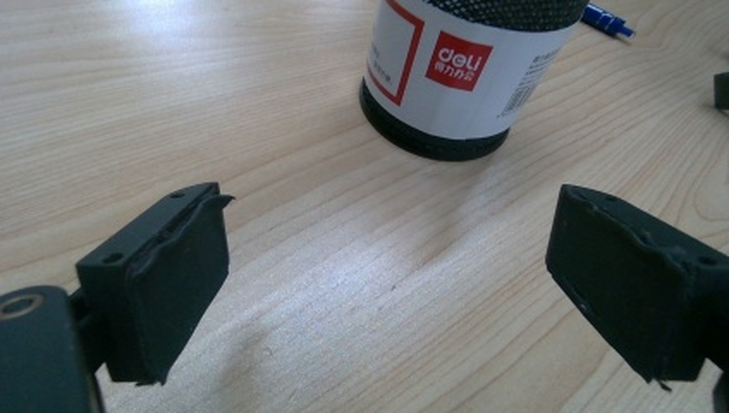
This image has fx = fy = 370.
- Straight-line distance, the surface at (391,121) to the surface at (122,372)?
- roughly 143 mm
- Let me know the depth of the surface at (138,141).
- It's roughly 162 mm from the lens.
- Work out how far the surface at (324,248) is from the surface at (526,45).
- The distance is about 107 mm.
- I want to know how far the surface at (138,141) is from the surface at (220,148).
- Approximately 35 mm.
